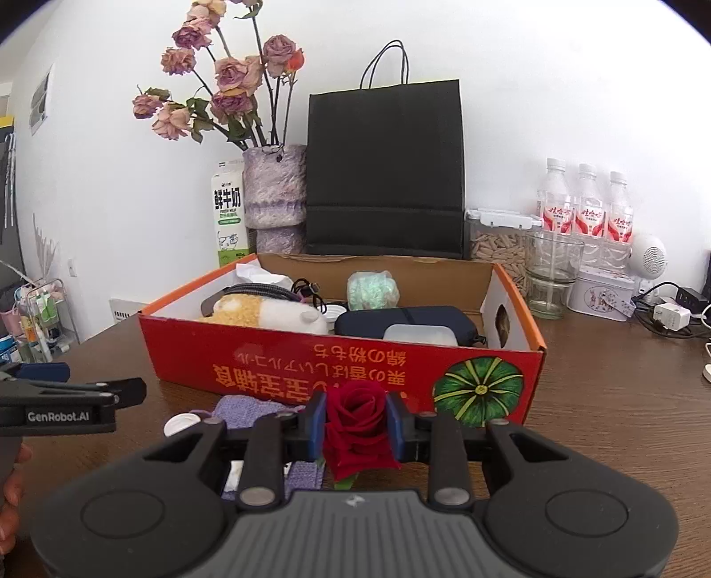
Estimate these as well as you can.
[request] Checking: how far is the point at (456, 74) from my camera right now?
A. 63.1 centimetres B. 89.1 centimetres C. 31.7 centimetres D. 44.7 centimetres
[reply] D
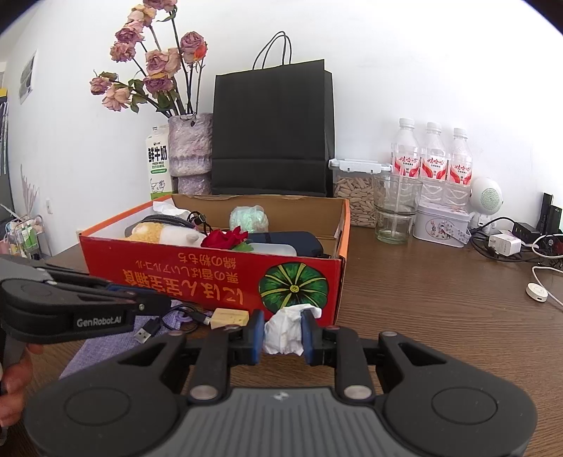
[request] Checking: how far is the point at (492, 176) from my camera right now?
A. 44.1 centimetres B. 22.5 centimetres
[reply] A
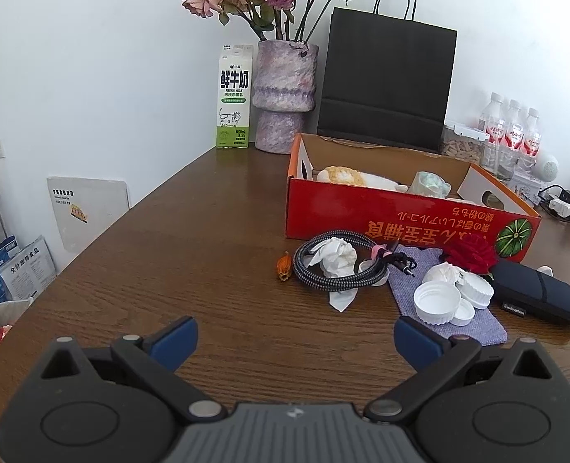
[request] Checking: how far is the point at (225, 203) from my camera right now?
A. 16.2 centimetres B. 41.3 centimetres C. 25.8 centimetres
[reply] B
